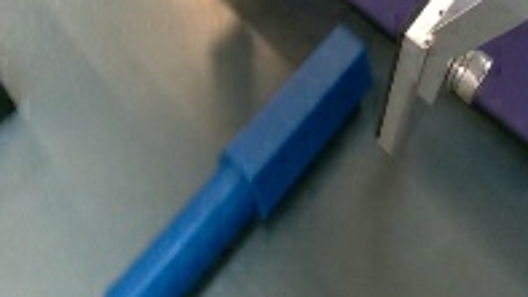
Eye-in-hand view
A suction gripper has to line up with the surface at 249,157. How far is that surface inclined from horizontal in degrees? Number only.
1
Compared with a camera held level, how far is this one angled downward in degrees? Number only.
58
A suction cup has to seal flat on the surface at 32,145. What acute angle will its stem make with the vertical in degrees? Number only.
0
